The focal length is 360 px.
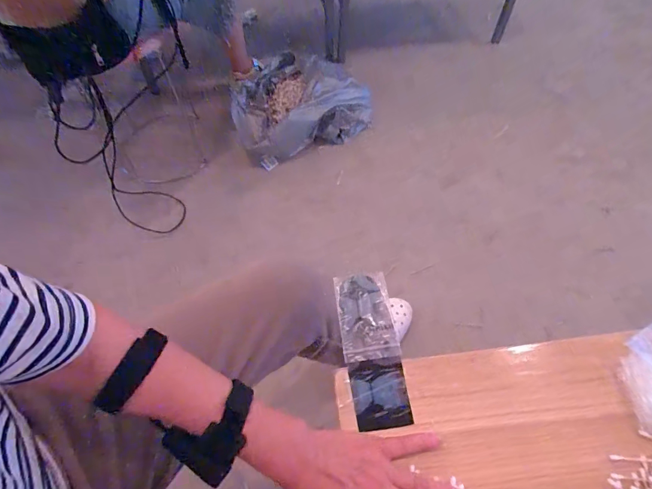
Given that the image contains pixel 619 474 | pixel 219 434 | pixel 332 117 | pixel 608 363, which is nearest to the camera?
pixel 219 434

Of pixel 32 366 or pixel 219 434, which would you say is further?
pixel 219 434

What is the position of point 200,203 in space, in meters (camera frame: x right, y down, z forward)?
(-0.451, -0.147, 1.292)

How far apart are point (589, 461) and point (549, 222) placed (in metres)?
0.997

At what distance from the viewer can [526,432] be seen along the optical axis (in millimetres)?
380

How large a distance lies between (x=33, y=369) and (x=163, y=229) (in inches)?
37.93

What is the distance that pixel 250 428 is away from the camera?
32.3 centimetres

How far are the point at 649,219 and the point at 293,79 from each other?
131.8 centimetres

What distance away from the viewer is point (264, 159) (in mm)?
1284

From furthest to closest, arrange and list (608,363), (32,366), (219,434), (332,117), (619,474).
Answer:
(332,117)
(608,363)
(619,474)
(219,434)
(32,366)

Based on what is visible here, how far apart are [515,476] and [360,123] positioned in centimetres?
117.7

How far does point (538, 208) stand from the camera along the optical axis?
4.042 ft

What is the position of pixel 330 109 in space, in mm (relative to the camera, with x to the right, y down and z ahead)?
(15, -466, 1241)

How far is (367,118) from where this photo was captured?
1.314 m

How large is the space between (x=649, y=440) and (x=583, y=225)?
38.80 inches

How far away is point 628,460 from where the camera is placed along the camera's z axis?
0.364 m

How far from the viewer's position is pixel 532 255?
1.060 metres

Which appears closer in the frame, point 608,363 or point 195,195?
point 608,363

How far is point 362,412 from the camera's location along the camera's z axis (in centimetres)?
39.2

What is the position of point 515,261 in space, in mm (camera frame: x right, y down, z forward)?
(546, 49, 1038)

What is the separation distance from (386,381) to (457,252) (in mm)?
732

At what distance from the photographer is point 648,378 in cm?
39.0
